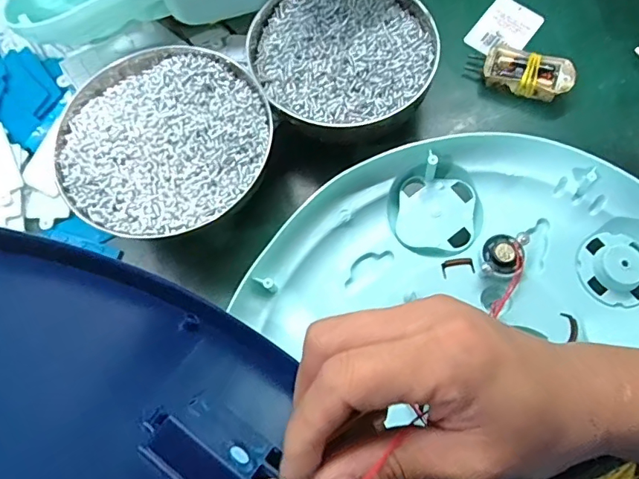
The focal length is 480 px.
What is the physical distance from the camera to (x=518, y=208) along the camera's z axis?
13.64 inches

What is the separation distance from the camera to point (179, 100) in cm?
36.4

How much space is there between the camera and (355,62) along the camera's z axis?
370 mm

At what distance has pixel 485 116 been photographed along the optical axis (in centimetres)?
41.2

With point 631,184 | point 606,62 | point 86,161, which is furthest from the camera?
point 606,62

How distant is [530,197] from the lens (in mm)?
345

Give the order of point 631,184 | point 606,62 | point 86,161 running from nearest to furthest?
point 631,184
point 86,161
point 606,62

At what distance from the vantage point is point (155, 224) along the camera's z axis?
34.3 cm

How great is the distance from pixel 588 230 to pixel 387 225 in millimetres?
148

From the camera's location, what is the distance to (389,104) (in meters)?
0.362

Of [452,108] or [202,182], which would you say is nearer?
[202,182]

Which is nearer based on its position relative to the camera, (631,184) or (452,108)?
(631,184)

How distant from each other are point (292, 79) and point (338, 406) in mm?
272

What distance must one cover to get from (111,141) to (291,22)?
0.162 meters

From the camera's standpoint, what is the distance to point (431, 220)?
1.159ft

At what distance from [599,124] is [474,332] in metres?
0.324

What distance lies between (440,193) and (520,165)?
6.3cm

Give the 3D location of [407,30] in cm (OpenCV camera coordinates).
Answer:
(7.0, -16.6, 36.8)

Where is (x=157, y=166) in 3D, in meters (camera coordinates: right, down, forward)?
(-0.113, -0.052, 0.356)

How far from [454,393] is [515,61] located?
34.0 centimetres

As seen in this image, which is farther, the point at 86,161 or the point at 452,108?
the point at 452,108

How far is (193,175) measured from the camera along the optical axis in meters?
0.354

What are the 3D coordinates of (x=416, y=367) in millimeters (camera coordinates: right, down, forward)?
(34, 44, 166)
